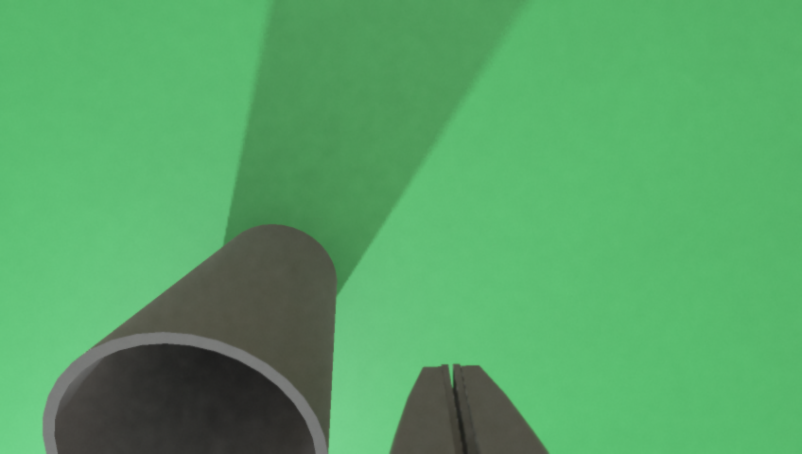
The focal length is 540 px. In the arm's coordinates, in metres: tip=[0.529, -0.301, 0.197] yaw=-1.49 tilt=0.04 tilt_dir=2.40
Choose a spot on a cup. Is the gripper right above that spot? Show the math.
Cup: pixel (204, 391)
Going straight down, the gripper lands at: (434, 228)
Gap right in the picture ~ -0.084 m
Gap up in the picture ~ -0.042 m
Picture right, in the arm's axes = (cos(yaw), sin(yaw)) = (cos(-1.49), sin(-1.49)) = (0.081, -0.997)
Picture up, in the arm's axes = (-sin(yaw), cos(yaw)) = (0.997, 0.081)
Move = gap right * picture right + gap up * picture up = -0.084 * (0.081, -0.997) + (-0.042) * (0.997, 0.081) = (-0.049, 0.080) m
Goal = tip + move = (0.529, -0.301) + (-0.049, 0.080) = (0.480, -0.221) m
Distance to move = sqrt((-0.049)**2 + 0.080**2) = 0.094 m
Lined up (within 0.02 m)? 0.094 >= 0.02, so no
